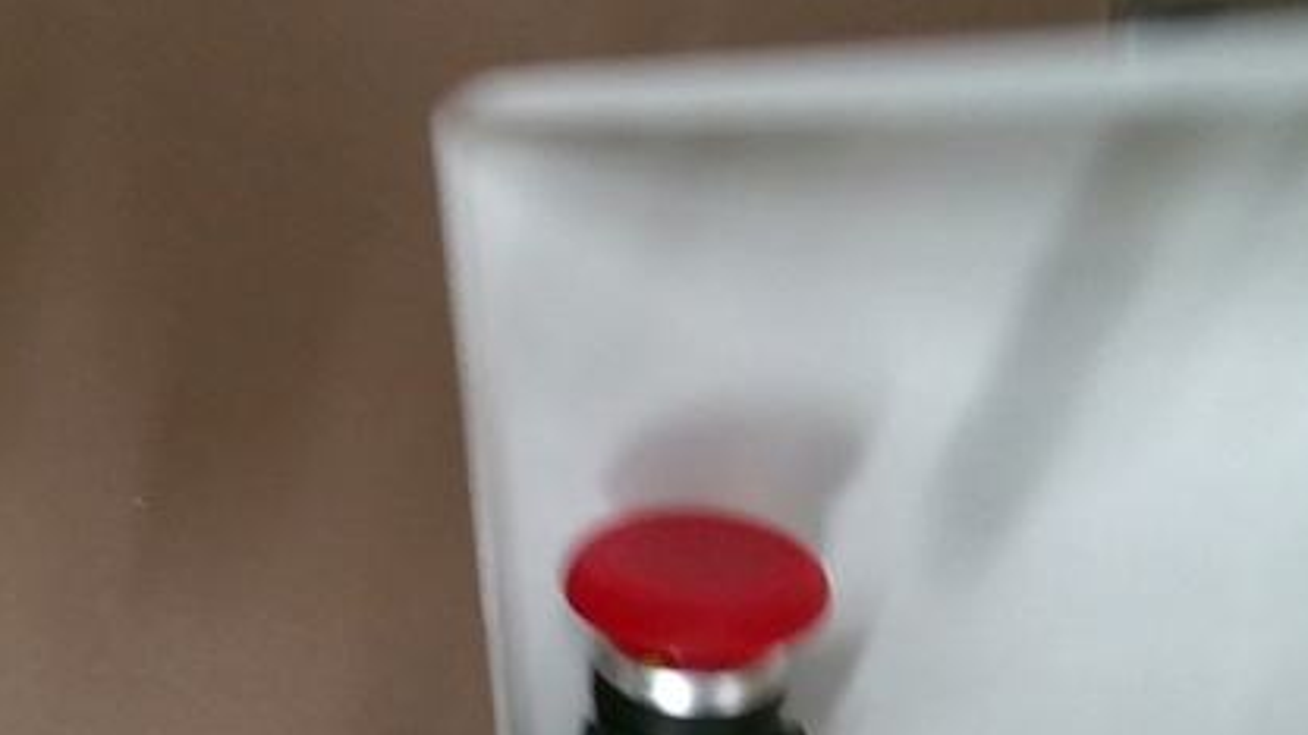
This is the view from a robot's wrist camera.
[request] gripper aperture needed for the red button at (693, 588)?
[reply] ~25 mm
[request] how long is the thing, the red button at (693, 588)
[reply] ~40 mm
